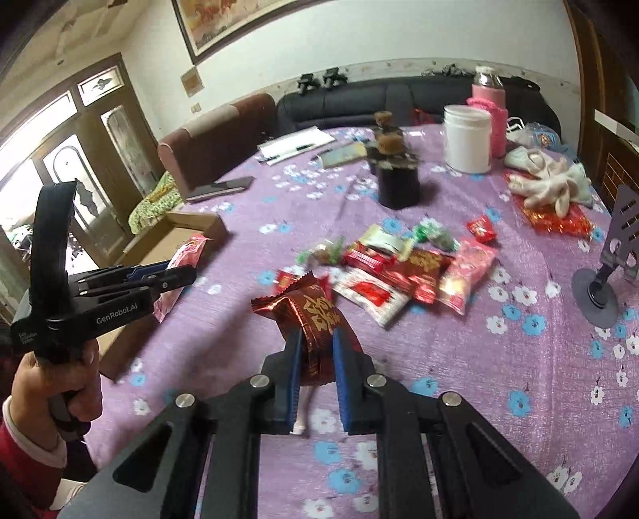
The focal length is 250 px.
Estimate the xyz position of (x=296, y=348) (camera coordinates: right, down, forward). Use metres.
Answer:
(-0.009, 0.032, 0.096)

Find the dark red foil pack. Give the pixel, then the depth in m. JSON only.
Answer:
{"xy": [318, 319], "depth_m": 0.126}

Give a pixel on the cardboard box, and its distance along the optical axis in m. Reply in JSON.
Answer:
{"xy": [192, 228], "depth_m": 0.426}

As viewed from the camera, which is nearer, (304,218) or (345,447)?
(345,447)

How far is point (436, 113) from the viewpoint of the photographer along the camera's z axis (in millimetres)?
1041

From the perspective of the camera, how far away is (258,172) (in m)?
0.561

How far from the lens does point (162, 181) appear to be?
232.0 centimetres

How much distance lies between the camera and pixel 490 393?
133 mm

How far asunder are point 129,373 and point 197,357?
0.393 feet

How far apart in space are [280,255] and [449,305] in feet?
0.673

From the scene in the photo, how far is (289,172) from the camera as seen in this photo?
1.654 feet

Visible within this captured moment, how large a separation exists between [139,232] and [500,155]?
292.6cm

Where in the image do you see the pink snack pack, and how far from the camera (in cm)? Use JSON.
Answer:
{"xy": [186, 260], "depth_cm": 20.3}

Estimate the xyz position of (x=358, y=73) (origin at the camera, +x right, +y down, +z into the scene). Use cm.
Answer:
(27.3, -131.0, 124.5)

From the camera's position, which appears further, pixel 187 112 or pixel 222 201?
pixel 187 112

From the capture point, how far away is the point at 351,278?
24.9cm

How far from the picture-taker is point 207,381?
7.95 inches

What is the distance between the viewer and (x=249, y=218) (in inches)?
15.71

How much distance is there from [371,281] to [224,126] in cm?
161.5

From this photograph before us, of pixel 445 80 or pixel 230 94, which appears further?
pixel 230 94
